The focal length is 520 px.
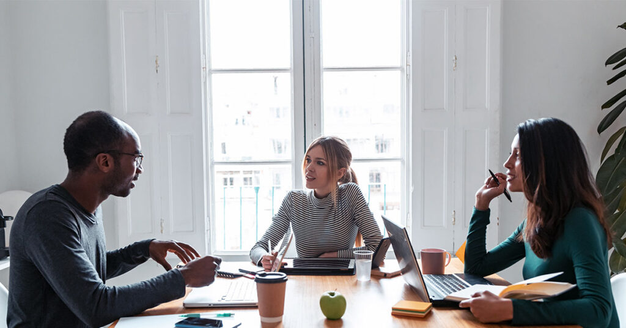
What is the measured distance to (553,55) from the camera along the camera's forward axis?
134 inches

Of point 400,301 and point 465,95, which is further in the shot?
point 465,95

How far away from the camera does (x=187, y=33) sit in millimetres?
3289

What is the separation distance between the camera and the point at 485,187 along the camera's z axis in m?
2.05

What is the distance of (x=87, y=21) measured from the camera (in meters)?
3.42

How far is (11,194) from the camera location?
10.7 ft

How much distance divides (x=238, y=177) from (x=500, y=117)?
177 cm

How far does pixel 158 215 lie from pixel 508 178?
89.4 inches

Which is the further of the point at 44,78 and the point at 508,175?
the point at 44,78

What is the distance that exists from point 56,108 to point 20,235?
2.21 meters

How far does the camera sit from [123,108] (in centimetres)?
328

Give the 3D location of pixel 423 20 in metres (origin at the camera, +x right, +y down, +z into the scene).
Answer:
(0.70, -0.91, 3.29)

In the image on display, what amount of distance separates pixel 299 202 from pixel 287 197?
0.07m

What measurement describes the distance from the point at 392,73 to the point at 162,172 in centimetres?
164

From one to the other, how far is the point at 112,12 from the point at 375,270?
7.77ft

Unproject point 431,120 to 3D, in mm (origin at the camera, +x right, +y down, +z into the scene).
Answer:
(758, -276, 3328)

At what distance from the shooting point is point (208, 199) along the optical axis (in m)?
3.44

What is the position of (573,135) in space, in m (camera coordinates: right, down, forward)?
(0.80, -0.09, 1.61)

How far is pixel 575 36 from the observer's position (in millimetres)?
3395

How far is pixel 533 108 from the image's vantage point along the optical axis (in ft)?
11.2

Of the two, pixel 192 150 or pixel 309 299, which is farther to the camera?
pixel 192 150
